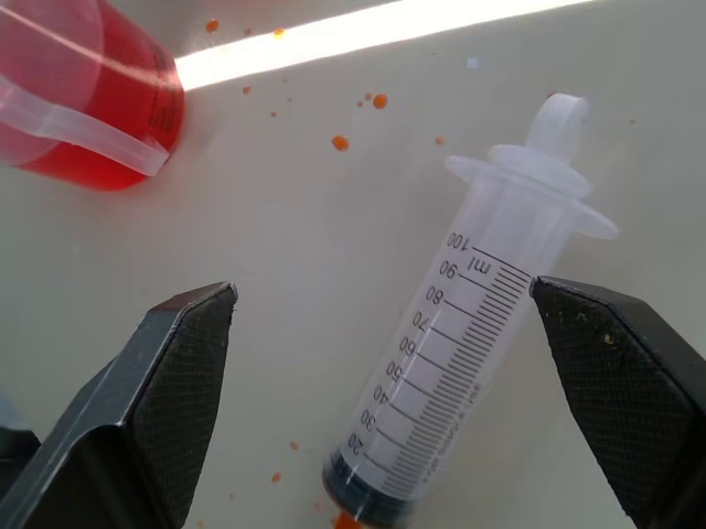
Q: How far away from the viewer does the spot at pixel (x=438, y=479) sit in inches?
A: approximately 6.3 inches
Q: Compare the spot at pixel (x=364, y=490) with the spot at pixel (x=569, y=381): which one is closer to the camera?
A: the spot at pixel (x=569, y=381)
Q: Is the spot at pixel (x=435, y=444) nearer to the point the photo was taken from than the spot at pixel (x=109, y=386)?
A: no
Q: How far is it from the spot at pixel (x=438, y=479) over to the spot at pixel (x=218, y=19) in inches?
A: approximately 9.3 inches
Q: Can you tell how far the spot at pixel (x=436, y=142) is from the camera in inches?
A: approximately 6.7 inches
